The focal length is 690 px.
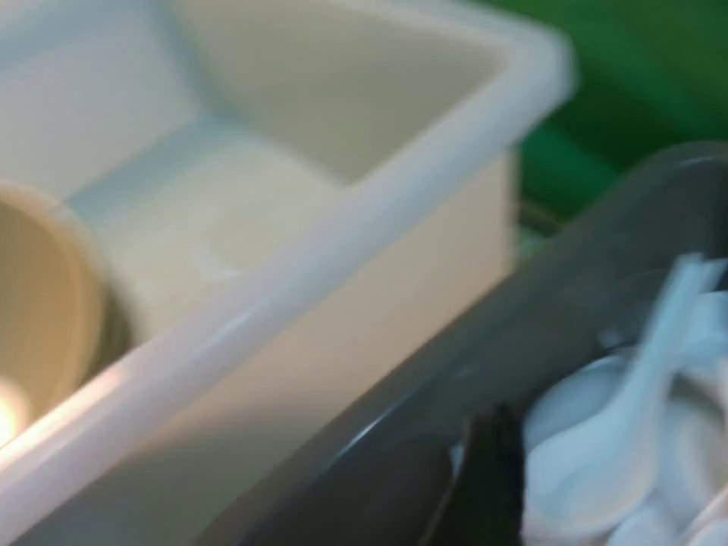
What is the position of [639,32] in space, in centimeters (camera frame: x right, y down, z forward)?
(11.8, -10.3, 29.0)

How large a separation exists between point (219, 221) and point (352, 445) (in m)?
0.317

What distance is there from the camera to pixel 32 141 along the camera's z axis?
0.538 meters

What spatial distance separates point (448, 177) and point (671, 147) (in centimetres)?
11.0

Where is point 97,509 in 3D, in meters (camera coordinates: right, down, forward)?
(-0.094, 0.084, 0.253)

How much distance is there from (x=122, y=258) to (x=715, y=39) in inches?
16.31

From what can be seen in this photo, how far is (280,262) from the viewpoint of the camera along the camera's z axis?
22.4 cm

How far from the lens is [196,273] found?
48.3cm

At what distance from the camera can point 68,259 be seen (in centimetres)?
33.4

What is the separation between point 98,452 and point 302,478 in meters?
0.063

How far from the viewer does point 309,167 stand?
0.516 m

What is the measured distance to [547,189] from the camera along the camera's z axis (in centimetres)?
37.8

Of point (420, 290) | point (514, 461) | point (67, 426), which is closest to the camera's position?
point (514, 461)

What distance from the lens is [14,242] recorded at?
14.03 inches

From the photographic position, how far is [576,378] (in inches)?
10.88

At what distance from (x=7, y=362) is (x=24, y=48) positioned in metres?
0.253

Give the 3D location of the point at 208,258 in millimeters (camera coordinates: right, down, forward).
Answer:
(-108, -10, 492)

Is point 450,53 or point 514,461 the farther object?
point 450,53

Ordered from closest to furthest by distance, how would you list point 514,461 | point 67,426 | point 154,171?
1. point 514,461
2. point 67,426
3. point 154,171

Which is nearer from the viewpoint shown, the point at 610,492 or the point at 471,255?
the point at 610,492

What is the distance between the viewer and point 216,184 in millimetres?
549

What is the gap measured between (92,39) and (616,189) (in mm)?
415
